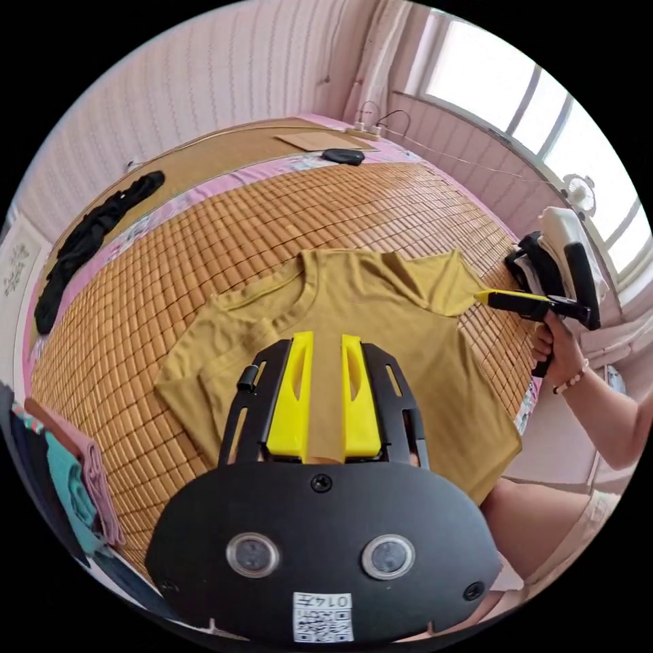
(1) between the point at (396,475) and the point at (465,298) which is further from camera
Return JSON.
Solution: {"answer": "point at (465,298)"}
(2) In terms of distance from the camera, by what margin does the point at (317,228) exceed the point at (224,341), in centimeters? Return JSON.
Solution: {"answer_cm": 10.5}
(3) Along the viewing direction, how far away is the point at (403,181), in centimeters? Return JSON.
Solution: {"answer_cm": 52.2}
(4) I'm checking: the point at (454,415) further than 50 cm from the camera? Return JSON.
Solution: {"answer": false}
